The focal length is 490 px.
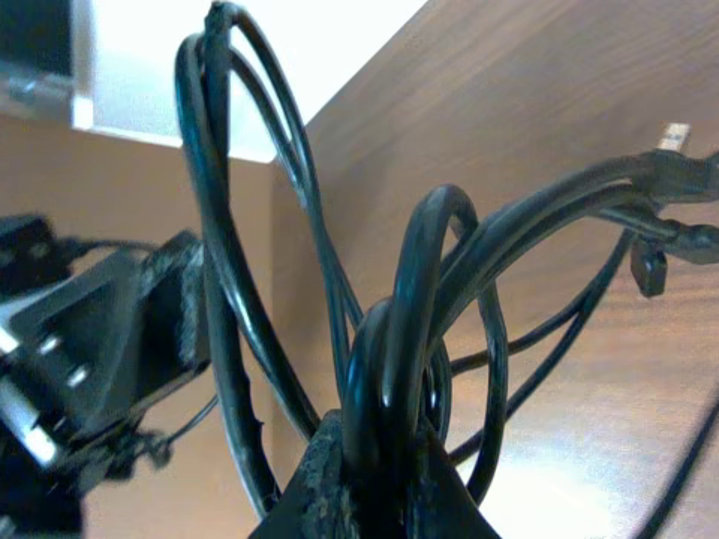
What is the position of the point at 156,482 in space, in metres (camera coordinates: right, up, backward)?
(-0.366, -0.387, -0.901)

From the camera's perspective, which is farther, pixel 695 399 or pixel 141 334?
pixel 695 399

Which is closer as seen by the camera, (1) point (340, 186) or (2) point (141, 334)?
(2) point (141, 334)

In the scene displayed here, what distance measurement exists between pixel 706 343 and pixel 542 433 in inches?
6.44

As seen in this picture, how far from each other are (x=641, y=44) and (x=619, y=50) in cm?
1.9

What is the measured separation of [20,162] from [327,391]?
25.89 inches

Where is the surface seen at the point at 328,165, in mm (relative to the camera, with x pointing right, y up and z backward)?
(-52, 182, -858)

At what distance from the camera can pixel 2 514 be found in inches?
10.99

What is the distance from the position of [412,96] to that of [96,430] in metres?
0.540

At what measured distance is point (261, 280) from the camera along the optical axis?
3.498ft

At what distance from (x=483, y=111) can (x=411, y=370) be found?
19.32 inches

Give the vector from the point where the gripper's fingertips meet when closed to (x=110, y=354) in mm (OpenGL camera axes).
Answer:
(-119, -4, -134)

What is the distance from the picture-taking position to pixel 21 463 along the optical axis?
0.928 feet

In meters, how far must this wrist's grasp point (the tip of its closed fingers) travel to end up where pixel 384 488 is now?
0.027

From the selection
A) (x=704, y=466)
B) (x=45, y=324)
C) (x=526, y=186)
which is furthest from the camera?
(x=526, y=186)

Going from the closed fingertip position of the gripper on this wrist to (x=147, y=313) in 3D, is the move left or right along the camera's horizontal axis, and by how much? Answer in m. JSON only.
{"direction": "left", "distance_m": 0.116}

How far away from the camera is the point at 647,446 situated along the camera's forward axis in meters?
0.339

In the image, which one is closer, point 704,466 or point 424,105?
point 704,466

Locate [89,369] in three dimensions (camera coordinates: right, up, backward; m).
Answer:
(-0.123, -0.046, -0.230)

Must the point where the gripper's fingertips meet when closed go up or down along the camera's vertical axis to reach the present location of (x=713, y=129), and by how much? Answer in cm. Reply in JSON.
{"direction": "up", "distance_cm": 12.9}

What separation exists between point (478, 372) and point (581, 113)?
0.874 ft

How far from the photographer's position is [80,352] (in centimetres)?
23.0

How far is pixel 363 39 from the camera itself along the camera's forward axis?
0.701 m

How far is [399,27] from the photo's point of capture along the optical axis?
674mm

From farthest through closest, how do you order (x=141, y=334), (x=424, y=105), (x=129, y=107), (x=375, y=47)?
(x=129, y=107) → (x=375, y=47) → (x=424, y=105) → (x=141, y=334)

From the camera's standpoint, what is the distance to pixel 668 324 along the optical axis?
33.1 centimetres

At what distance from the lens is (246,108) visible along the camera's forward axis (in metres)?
0.893
